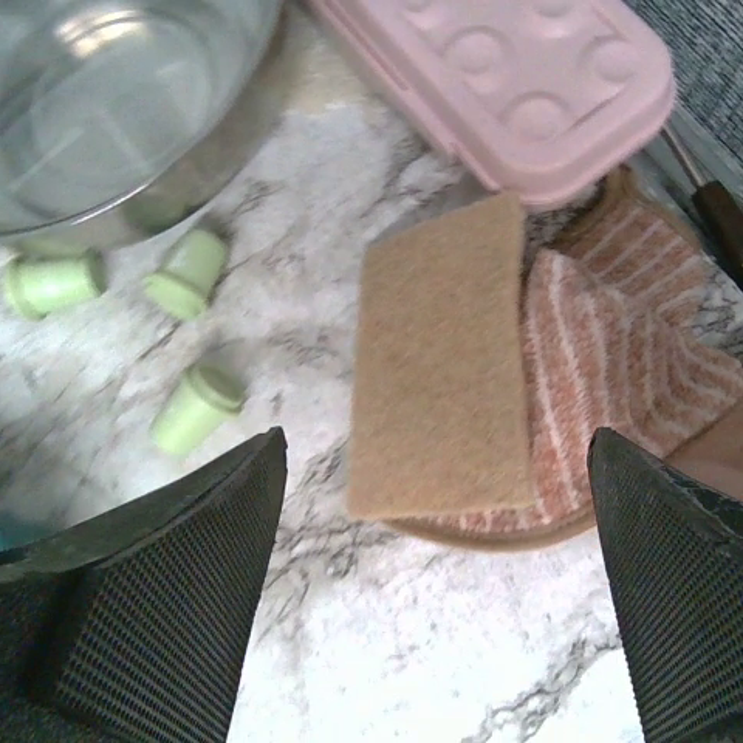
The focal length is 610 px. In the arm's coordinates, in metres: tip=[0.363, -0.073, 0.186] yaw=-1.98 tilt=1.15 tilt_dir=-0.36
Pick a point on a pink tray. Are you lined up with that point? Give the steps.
Pink tray: pixel (537, 92)
Where the gripper would land if lowered straight down: (460, 488)
Offset right in the picture ~ 0.038 m
Offset up in the picture ~ 0.184 m
Picture right, in the arm's axes = (cos(yaw), sin(yaw)) = (cos(-1.98), sin(-1.98)) = (-0.398, -0.917)
Picture up, in the arm's axes = (-sin(yaw), cos(yaw)) = (0.917, -0.398)
Move = offset right * picture right + offset up * picture up = 0.038 * (-0.398, -0.917) + 0.184 * (0.917, -0.398) = (0.154, -0.108) m
Target = tip + move = (0.363, -0.073) + (0.154, -0.108) = (0.517, -0.181) m
Distance to move = sqrt(0.154**2 + (-0.108)**2) = 0.188 m
Lined up (within 0.02 m)? 0.188 >= 0.02, so no
